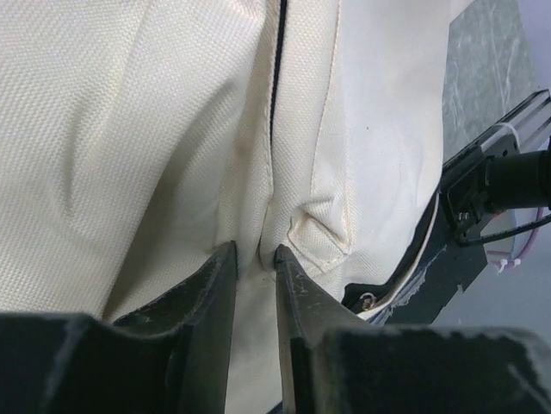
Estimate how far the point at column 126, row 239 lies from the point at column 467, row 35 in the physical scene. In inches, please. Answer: 19.4 inches
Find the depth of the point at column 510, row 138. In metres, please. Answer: 0.496 metres
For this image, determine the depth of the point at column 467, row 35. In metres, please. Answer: 0.460 metres
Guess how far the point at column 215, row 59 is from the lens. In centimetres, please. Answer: 13.4 centimetres
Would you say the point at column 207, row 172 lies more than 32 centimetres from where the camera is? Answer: no
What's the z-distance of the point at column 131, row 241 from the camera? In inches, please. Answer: 5.5 inches
